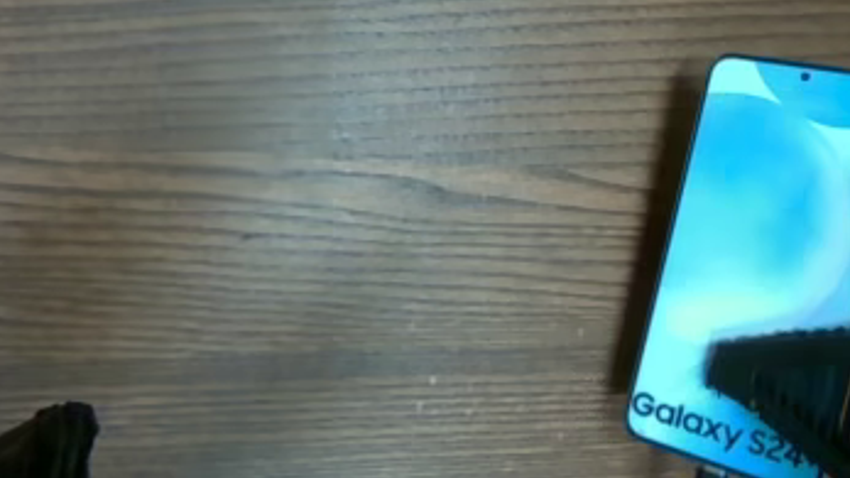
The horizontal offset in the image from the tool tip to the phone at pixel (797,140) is 11.7cm right.
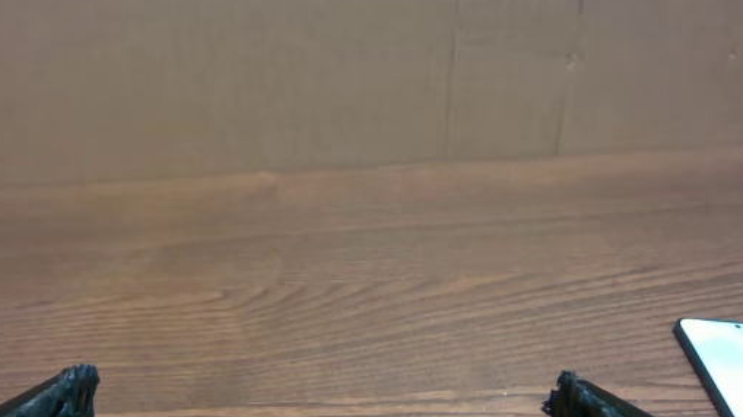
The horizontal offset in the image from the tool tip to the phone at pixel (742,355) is 26.3cm right.
